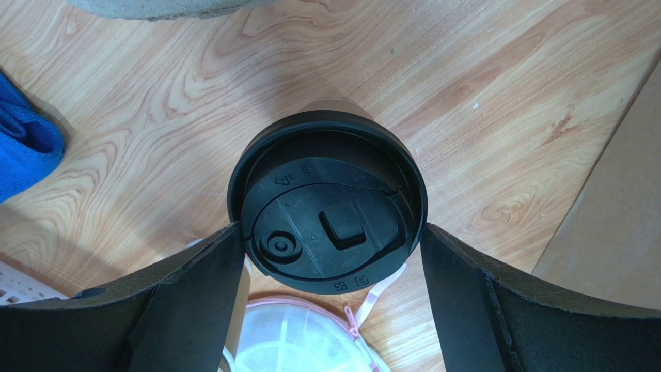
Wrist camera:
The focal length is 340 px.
From the fingertips, the distance to the takeout coffee seen at (326, 217) comes to 0.016 metres.
To line up with the blue cloth seen at (24, 148), the gripper must shift left.
